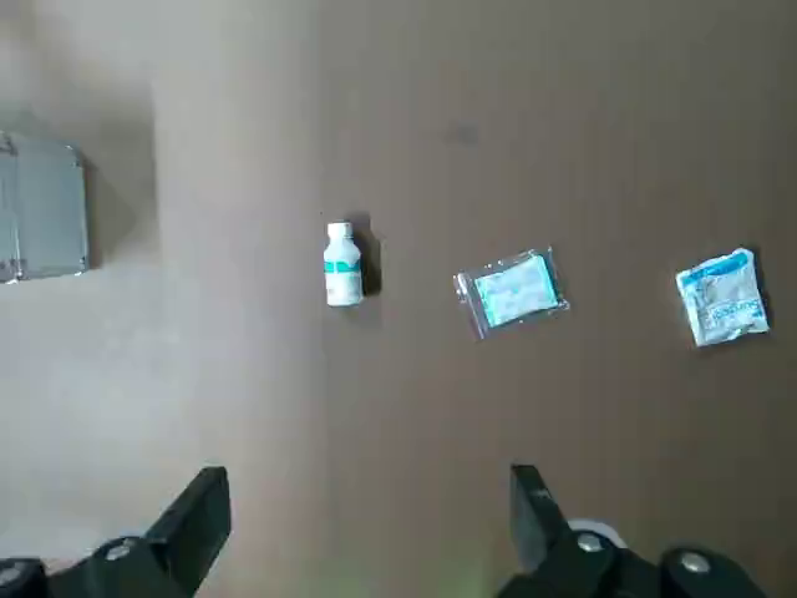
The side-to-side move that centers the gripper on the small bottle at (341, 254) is 6.3 cm left.
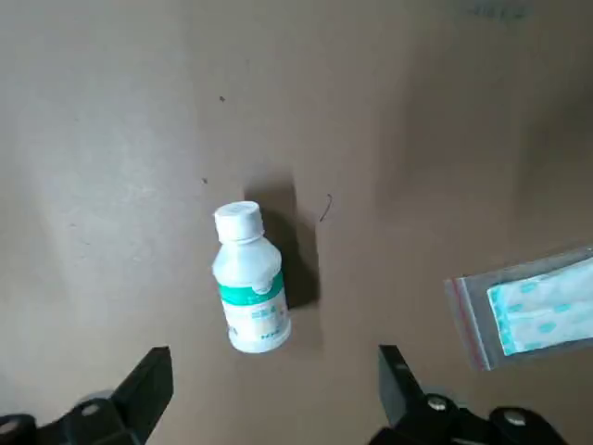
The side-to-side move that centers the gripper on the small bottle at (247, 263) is 2.3 cm left.
